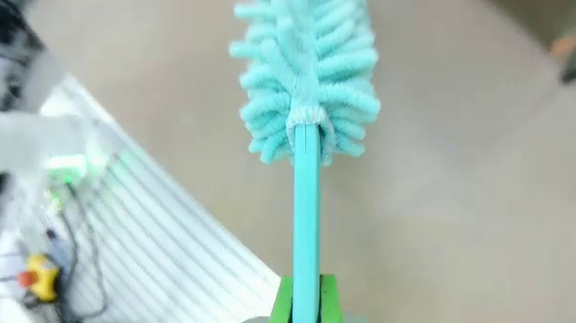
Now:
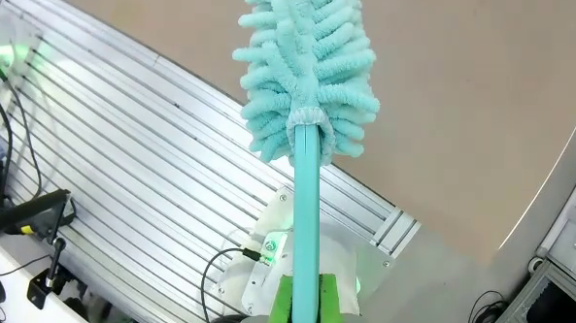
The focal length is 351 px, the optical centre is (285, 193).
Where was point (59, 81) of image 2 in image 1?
[136, 214]
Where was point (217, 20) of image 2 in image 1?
[332, 247]
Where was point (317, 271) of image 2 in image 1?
moved
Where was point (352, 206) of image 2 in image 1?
out of view
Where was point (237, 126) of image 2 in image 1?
hidden
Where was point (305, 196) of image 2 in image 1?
moved
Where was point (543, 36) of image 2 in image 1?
out of view
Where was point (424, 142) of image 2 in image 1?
out of view
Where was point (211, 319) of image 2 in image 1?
out of view
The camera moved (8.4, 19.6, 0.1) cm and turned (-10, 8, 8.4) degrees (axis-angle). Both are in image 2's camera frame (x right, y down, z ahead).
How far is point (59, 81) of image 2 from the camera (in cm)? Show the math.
Match in image 1: (136, 214)
Lens distortion: too large to triangulate
Depth by eye: about 54.6 cm
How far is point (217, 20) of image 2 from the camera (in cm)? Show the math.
Match in image 1: (332, 247)
Lens distortion: too large to triangulate
Depth by eye: about 38.2 cm
